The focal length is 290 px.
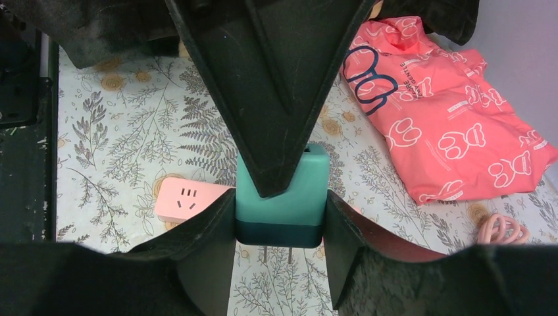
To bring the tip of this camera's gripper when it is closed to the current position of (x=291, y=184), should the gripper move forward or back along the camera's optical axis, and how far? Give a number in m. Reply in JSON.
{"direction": "back", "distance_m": 0.027}

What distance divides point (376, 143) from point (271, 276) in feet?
0.812

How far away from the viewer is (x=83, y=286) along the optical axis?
0.037m

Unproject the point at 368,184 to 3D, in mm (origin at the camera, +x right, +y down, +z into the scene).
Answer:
(119, 32, 392)

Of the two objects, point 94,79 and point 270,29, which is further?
point 94,79

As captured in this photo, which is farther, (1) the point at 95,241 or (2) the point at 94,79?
(2) the point at 94,79

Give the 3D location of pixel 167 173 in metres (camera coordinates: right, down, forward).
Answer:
(-0.135, 0.014, 0.337)

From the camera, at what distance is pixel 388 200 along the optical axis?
388 millimetres

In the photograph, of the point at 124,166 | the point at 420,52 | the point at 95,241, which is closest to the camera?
the point at 95,241

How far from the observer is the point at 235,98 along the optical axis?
10.5cm

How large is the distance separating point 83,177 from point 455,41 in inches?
25.07

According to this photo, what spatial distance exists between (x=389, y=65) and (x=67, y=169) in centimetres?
44.4

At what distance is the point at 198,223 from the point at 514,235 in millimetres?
438

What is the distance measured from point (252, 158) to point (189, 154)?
0.263 meters

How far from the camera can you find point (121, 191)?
0.315m

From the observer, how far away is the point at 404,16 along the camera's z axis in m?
0.481

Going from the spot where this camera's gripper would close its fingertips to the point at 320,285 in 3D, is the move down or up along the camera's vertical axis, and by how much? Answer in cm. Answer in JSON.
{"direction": "down", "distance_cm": 12.0}

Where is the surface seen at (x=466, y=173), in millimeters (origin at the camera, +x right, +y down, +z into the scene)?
(242, 16, 370)

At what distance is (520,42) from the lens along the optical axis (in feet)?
1.608

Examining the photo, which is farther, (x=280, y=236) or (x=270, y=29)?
(x=280, y=236)

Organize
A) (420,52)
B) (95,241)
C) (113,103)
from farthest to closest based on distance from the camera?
(420,52), (113,103), (95,241)

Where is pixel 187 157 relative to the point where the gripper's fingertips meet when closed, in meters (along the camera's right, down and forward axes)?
(-0.115, -0.024, 0.203)

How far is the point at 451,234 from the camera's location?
38.5 centimetres

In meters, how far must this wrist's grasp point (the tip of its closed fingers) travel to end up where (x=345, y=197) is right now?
0.243

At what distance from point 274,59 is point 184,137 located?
0.951 feet

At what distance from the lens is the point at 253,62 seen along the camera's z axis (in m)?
0.101

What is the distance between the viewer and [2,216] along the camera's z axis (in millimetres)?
277
